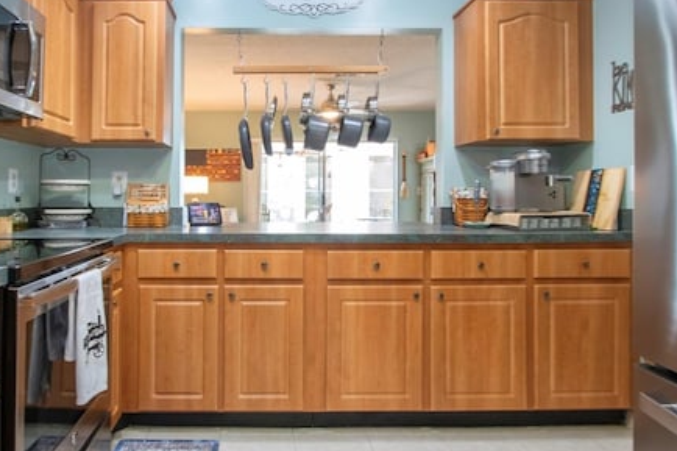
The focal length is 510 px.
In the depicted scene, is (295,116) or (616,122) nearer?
(616,122)

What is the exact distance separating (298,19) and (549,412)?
241 cm

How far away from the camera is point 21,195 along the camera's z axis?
2552mm

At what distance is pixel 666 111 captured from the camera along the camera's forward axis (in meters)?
0.96

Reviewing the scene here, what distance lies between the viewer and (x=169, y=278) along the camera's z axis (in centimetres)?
229

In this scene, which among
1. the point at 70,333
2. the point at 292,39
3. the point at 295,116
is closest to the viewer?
the point at 70,333

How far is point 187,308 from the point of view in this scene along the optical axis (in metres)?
2.29

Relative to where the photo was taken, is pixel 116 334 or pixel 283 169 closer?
pixel 116 334

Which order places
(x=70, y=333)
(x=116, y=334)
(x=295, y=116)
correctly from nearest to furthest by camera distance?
(x=70, y=333) < (x=116, y=334) < (x=295, y=116)

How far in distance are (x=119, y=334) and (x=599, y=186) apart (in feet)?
7.93

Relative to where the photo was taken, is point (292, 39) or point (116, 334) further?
point (292, 39)

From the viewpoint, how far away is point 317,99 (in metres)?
6.55

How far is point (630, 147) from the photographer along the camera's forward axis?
2417 millimetres

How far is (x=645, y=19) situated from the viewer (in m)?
1.01

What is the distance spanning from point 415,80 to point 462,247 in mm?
3607

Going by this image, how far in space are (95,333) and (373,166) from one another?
6.18m

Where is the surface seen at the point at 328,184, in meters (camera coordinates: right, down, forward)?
(-0.16, -0.62, 7.56)

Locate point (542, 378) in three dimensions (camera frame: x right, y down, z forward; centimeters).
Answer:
(92, 69, 237)

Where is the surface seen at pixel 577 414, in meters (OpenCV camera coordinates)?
(1.12, 0.88, 2.45)

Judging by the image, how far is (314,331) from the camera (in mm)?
2321

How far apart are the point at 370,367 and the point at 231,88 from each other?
4.42 metres

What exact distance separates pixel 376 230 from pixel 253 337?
772mm

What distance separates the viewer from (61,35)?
224 cm
